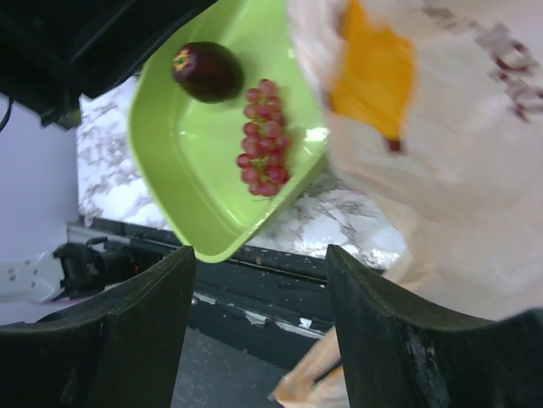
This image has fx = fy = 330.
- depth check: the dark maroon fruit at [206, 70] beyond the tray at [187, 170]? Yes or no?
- no
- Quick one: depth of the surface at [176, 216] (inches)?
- The depth is 17.2 inches.
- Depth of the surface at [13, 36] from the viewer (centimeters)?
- Somewhere near 13.8 centimeters.
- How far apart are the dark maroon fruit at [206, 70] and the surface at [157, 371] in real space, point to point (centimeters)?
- 36.2 centimeters
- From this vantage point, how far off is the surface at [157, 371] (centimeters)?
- About 9.4 centimeters.
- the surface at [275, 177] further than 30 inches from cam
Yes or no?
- no
